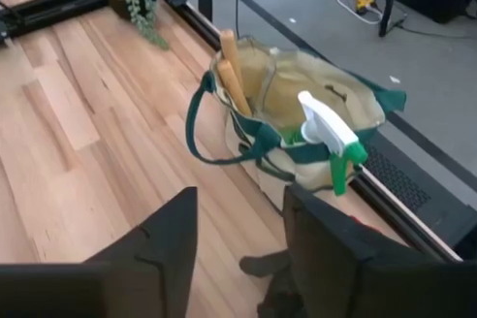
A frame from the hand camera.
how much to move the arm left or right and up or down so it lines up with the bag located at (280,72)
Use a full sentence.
The end effector points straight at the bag located at (280,72) after shifting 7.6 cm to the right and 0.2 cm up.
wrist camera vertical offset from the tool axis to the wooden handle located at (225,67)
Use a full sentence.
Looking through the wrist camera, the vertical separation between the gripper's forward line and the wooden handle located at (225,67) is 1.3 cm up.
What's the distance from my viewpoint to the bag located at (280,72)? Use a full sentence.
The estimated depth of the bag located at (280,72) from the camera is 39.9 cm.
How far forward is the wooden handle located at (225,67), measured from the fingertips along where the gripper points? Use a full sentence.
Ignoring sideways offset, the wooden handle located at (225,67) is ahead of the fingertips along the approach axis by 27.2 cm.
